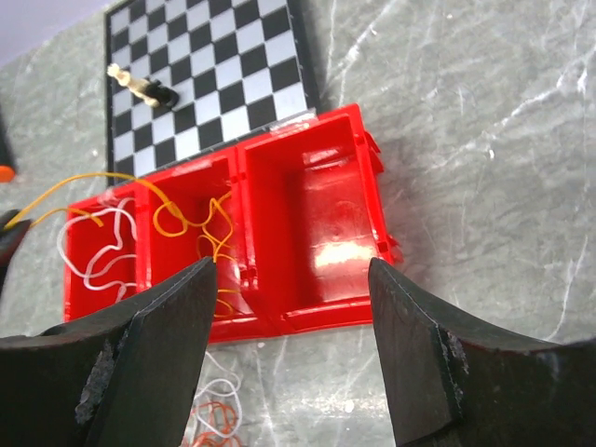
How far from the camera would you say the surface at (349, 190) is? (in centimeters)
37.0 cm
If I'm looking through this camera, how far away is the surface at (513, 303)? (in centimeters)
29.8 cm
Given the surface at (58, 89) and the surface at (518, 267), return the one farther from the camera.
the surface at (58, 89)
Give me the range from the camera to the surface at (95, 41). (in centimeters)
60.6 cm
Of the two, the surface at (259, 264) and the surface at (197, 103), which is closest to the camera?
the surface at (259, 264)
